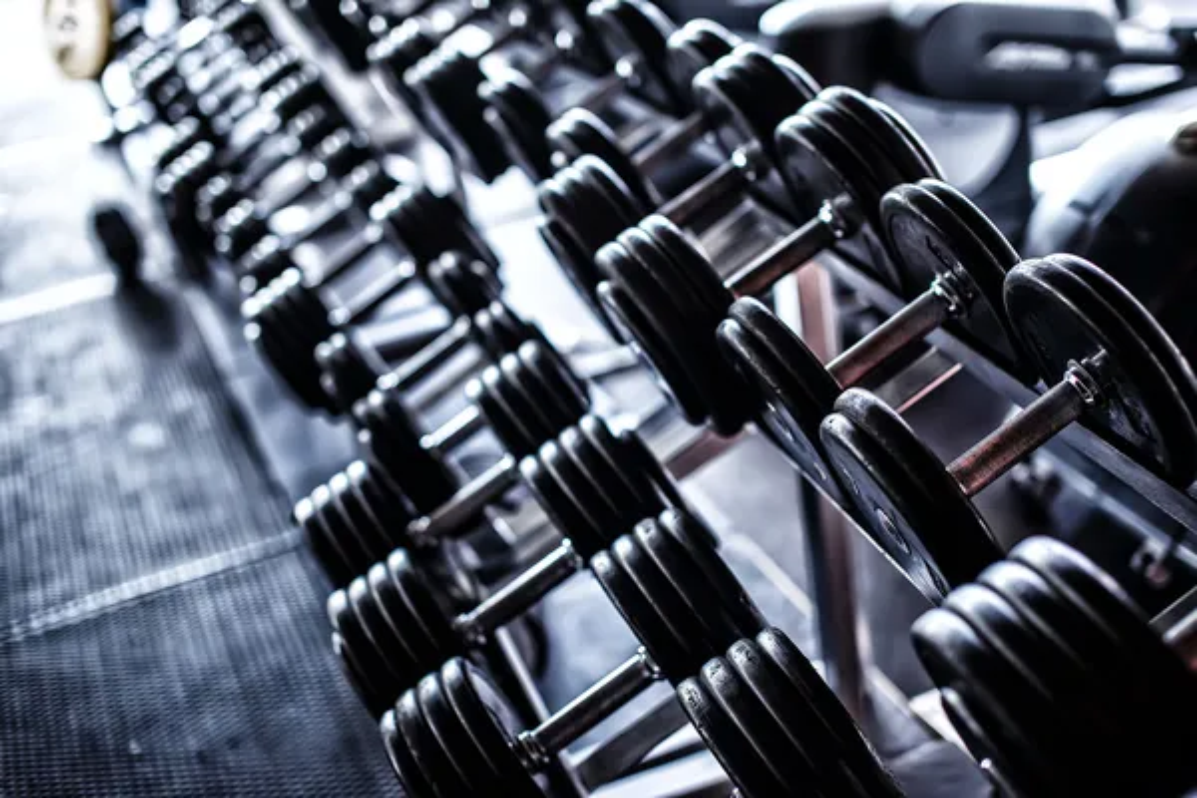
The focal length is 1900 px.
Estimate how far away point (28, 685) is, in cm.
218.1
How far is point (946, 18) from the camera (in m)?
2.181
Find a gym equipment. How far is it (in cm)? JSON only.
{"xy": [697, 292], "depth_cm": 163.9}
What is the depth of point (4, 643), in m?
2.266
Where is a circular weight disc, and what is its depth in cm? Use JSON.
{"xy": [697, 312], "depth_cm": 163.2}
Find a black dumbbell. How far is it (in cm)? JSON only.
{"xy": [585, 527], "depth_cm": 167.8}
